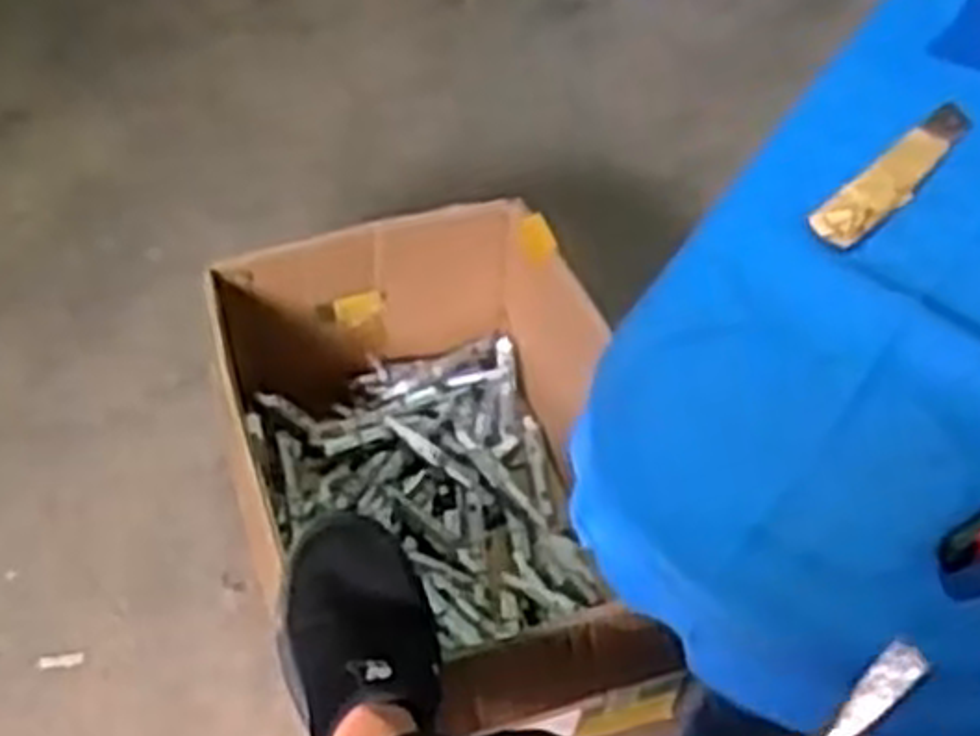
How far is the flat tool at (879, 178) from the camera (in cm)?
59.8
